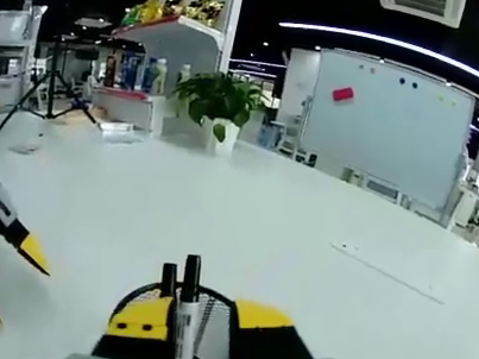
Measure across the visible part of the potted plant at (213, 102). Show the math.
Physical size ≈ 28.4 cm
Edges: (183, 81), (244, 124)
Size in pixels = √((244 − 183)² + (124 − 81)²) = 75 px
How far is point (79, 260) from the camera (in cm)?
28.6
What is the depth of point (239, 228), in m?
0.446
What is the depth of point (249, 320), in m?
0.080
